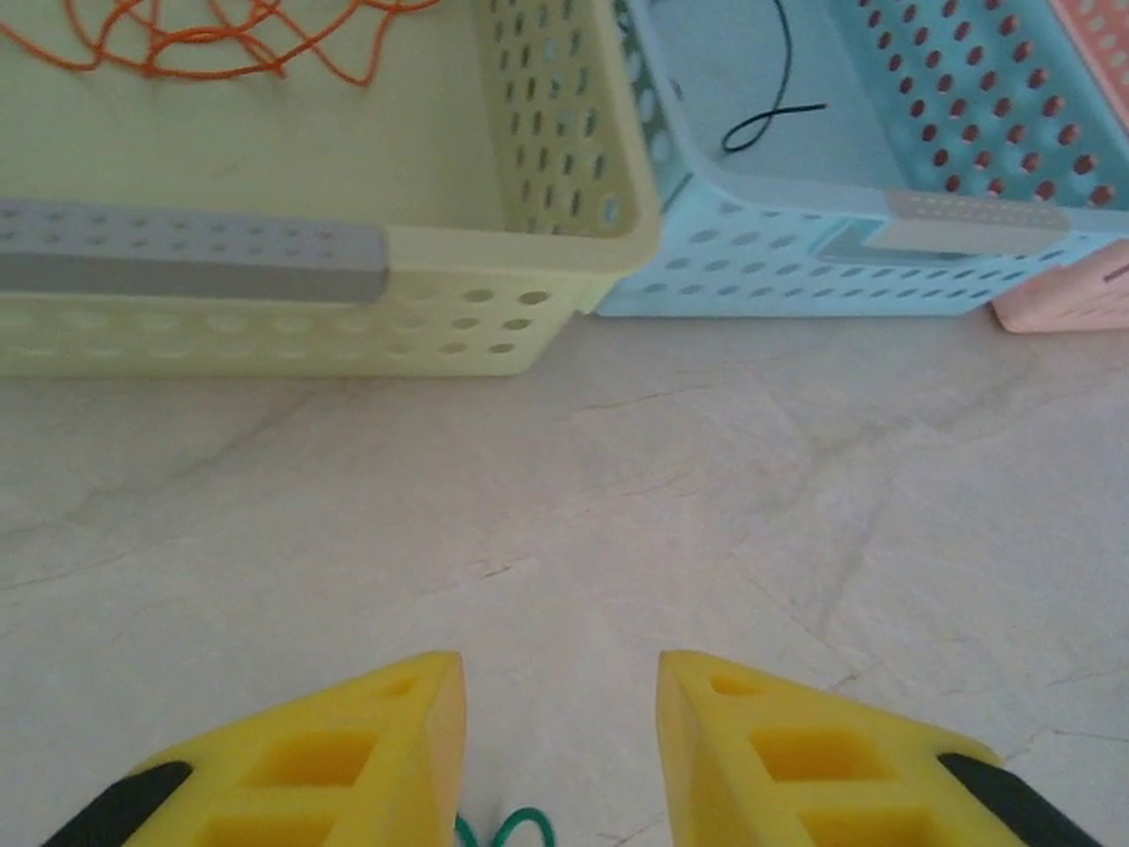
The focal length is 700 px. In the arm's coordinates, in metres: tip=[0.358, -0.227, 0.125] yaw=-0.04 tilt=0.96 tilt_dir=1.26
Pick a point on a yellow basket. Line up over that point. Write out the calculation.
Yellow basket: at (441, 318)
Spot straight below the gripper: (417, 724)
Error right in the image ≈ -0.010 m, after correcting for the viewing angle (in raw pixels, the point is right of the landing spot)
Error up in the image ≈ 0.097 m
Image right, in the arm's axes = (cos(yaw), sin(yaw)) = (cos(-0.04), sin(-0.04)) = (0.999, -0.040)
Image up, in the arm's axes = (-sin(yaw), cos(yaw)) = (0.040, 0.999)
Move = error right × image right + error up × image up = -0.010 × (0.999, -0.040) + 0.097 × (0.040, 0.999) = (-0.006, 0.097) m
Goal = tip + move = (0.358, -0.227) + (-0.006, 0.097) = (0.352, -0.130) m
Distance to move = √((-0.006)² + 0.097²) = 0.097 m
Lined up before moving (within 0.02 m)? 0.097 ≥ 0.02, so no
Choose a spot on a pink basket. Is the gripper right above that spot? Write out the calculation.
Pink basket: at (1076, 300)
Spot straight below the gripper: (417, 724)
Error right in the image ≈ 0.261 m
Error up in the image ≈ 0.167 m
Image right, in the arm's axes = (cos(yaw), sin(yaw)) = (cos(-0.04), sin(-0.04)) = (0.999, -0.040)
Image up, in the arm's axes = (-sin(yaw), cos(yaw)) = (0.040, 0.999)
Move = error right × image right + error up × image up = 0.261 × (0.999, -0.040) + 0.167 × (0.040, 0.999) = (0.267, 0.156) m
Goal = tip + move = (0.358, -0.227) + (0.267, 0.156) = (0.625, -0.071) m
Distance to move = √(0.267² + 0.156²) = 0.309 m
Lined up (within 0.02 m)? 0.309 ≥ 0.02, so no
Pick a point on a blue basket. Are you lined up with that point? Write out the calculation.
Blue basket: at (794, 274)
Spot straight below the gripper: (417, 724)
Error right in the image ≈ 0.109 m
Error up in the image ≈ 0.140 m
Image right, in the arm's axes = (cos(yaw), sin(yaw)) = (cos(-0.04), sin(-0.04)) = (0.999, -0.040)
Image up, in the arm's axes = (-sin(yaw), cos(yaw)) = (0.040, 0.999)
Move = error right × image right + error up × image up = 0.109 × (0.999, -0.040) + 0.140 × (0.040, 0.999) = (0.114, 0.136) m
Goal = tip + move = (0.358, -0.227) + (0.114, 0.136) = (0.472, -0.091) m
Distance to move = √(0.114² + 0.136²) = 0.177 m
Lined up (within 0.02 m)? 0.177 ≥ 0.02, so no
